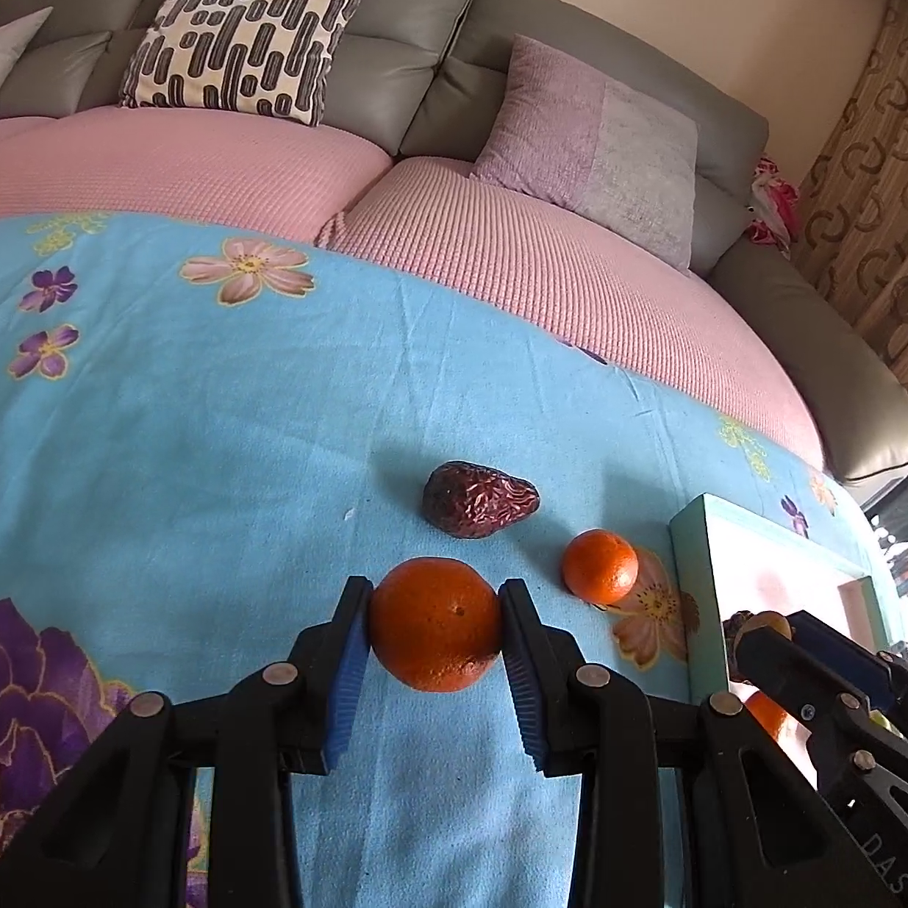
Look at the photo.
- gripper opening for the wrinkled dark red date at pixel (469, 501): 1.2 inches
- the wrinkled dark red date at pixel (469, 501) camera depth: 7.0 inches
